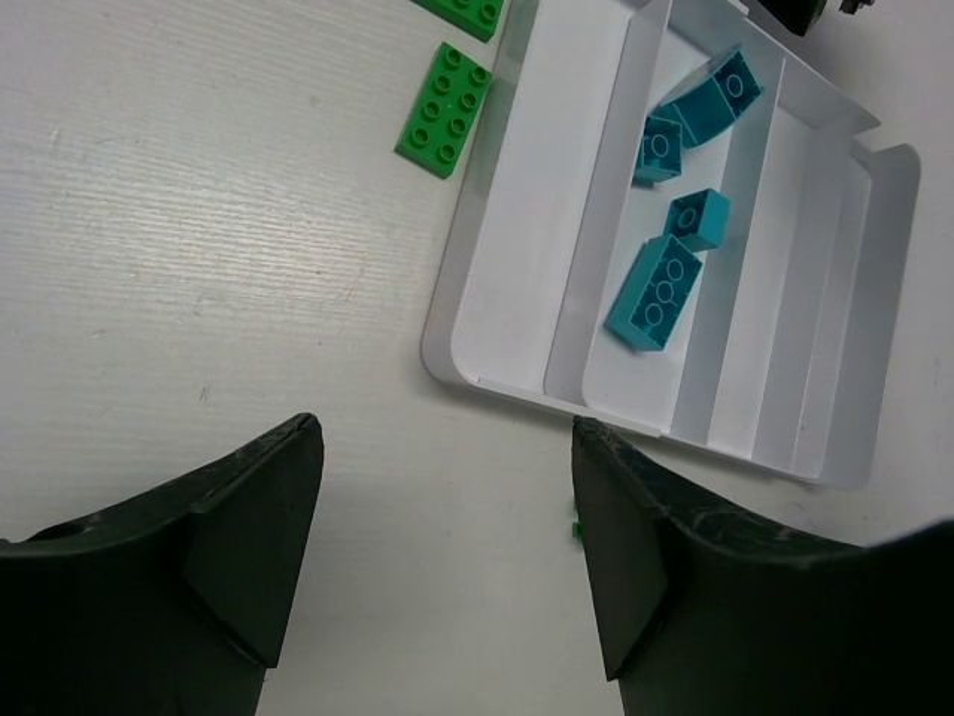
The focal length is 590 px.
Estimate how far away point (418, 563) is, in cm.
31.0
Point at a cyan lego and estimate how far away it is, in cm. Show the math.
Location: (650, 302)
Edges: (629, 345), (681, 241)
Size in pixels = sqrt((681 - 629)**2 + (345 - 241)**2) = 116 px
True size ~ 7.0 cm
Distance = focal length * true size / size in pixels = 590 * 7.0 / 116 = 35.6 cm
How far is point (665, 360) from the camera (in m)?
0.38
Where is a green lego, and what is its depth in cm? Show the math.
Location: (455, 85)
Edges: (417, 99), (473, 123)
Size in pixels = sqrt((473 - 417)**2 + (123 - 99)**2) = 61 px
True size ~ 3.2 cm
Distance = focal length * true size / size in pixels = 590 * 3.2 / 61 = 31.0 cm
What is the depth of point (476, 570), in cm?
32.4
